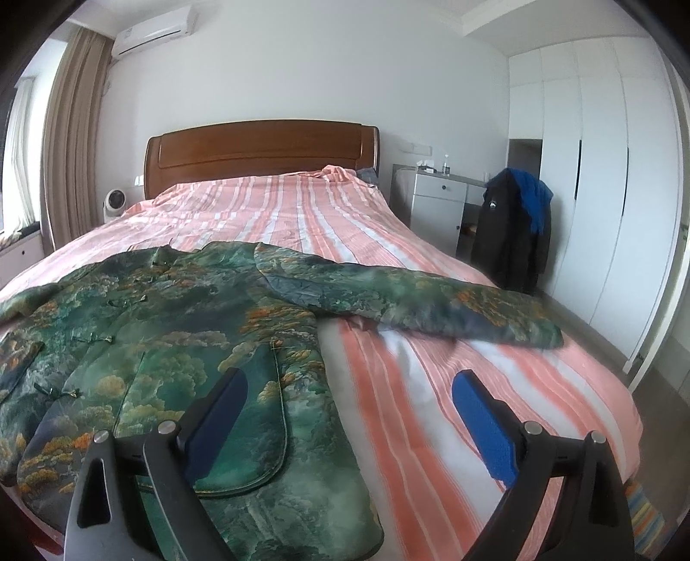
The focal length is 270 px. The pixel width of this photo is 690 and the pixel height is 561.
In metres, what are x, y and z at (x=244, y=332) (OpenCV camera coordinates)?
(-0.109, 0.035, 0.259)

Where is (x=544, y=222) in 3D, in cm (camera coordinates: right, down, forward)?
(136.4, -52.6, 140.2)

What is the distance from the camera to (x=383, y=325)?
333 mm

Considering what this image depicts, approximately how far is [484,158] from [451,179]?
0.910 meters

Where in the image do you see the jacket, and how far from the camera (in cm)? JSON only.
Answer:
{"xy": [164, 328], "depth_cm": 24.5}

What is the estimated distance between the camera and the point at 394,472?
0.526ft

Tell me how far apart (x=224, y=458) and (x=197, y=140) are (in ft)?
7.038

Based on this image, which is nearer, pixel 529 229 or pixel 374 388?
pixel 374 388

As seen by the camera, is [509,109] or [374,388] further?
[509,109]

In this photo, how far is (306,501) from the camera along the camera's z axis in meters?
0.108

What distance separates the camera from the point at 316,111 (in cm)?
167.7

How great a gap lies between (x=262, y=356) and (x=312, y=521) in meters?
0.149

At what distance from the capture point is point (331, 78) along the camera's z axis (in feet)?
5.142

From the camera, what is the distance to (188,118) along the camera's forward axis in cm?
144.2

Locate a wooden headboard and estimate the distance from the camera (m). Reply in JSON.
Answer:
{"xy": [263, 151], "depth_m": 1.628}

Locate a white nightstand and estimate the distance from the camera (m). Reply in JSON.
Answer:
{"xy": [435, 207], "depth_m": 1.737}

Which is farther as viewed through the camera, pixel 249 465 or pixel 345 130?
pixel 345 130

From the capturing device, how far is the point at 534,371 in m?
0.245

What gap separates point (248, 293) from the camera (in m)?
0.335

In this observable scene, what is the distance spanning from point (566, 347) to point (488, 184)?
1619 millimetres
